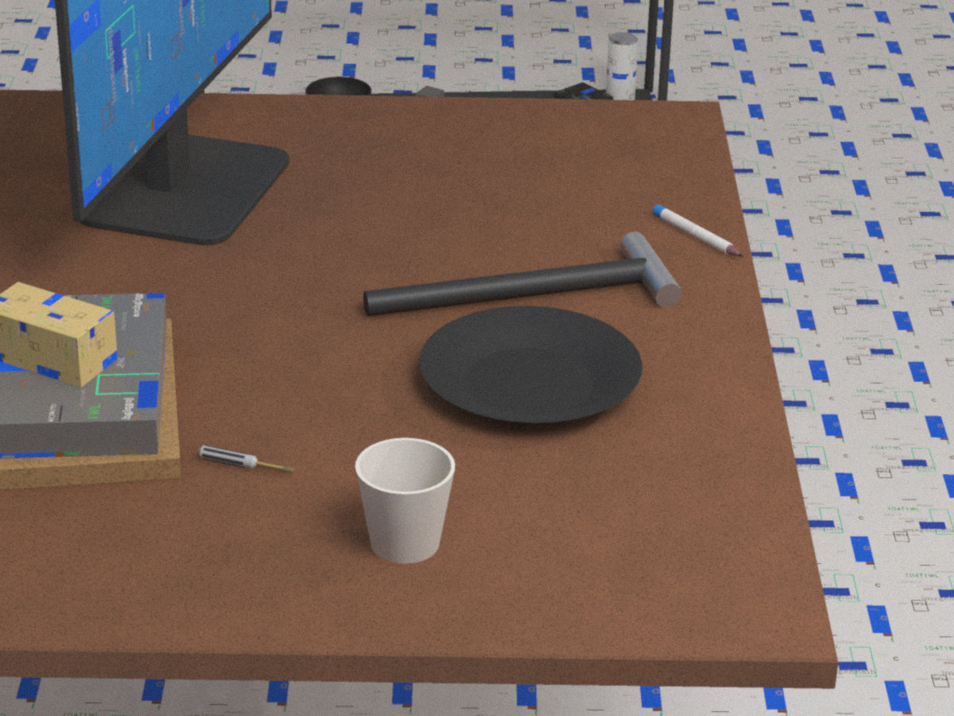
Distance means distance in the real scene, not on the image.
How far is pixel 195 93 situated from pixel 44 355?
505 millimetres

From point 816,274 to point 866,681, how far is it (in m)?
1.019

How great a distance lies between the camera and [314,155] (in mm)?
2508

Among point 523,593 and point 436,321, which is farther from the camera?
point 436,321

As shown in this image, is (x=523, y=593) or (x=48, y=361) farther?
(x=48, y=361)

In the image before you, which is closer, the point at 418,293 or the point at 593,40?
the point at 418,293

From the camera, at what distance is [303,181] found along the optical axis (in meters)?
2.454

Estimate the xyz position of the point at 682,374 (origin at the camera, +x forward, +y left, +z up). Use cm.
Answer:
(213.3, -19.2, -1.5)

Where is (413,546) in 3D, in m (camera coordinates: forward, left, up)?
(1.862, 0.052, -0.154)

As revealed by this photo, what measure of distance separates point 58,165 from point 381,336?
0.504 m

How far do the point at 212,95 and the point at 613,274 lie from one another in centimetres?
62.3

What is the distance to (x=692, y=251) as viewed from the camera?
233.7 cm

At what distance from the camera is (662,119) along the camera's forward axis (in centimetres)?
260.3

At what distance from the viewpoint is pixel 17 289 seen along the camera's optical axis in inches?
79.78

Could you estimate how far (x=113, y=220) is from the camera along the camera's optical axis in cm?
235.0

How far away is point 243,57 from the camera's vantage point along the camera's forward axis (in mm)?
4348

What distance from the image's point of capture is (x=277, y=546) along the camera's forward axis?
1.890 m
